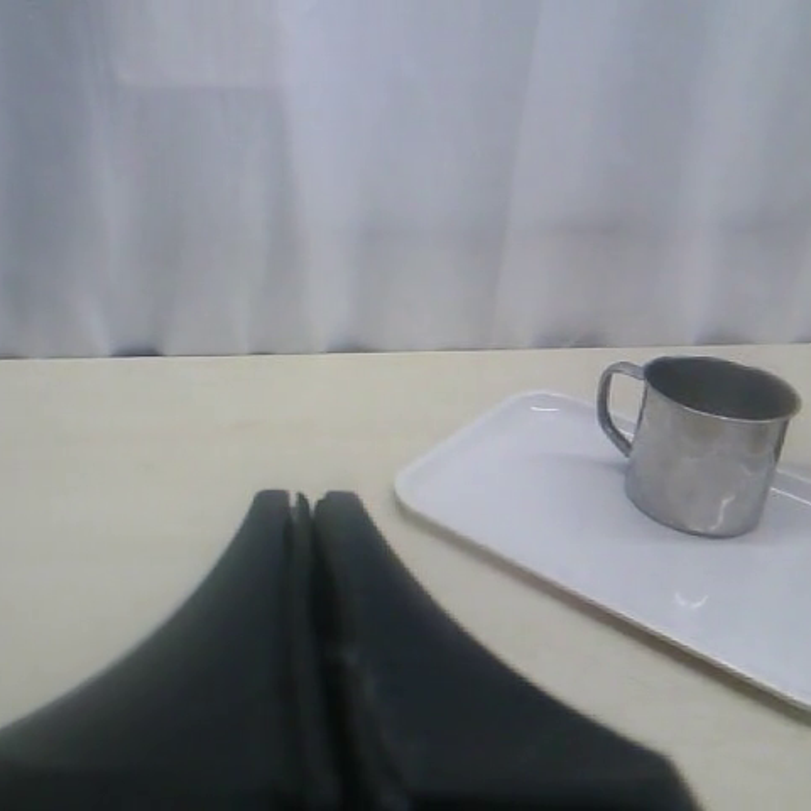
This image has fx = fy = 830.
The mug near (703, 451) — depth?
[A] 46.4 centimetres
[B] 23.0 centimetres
A
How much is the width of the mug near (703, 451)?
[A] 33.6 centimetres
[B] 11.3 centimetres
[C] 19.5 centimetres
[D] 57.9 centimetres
B
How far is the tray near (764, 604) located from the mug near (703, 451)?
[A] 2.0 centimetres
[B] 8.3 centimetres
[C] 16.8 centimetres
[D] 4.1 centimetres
B
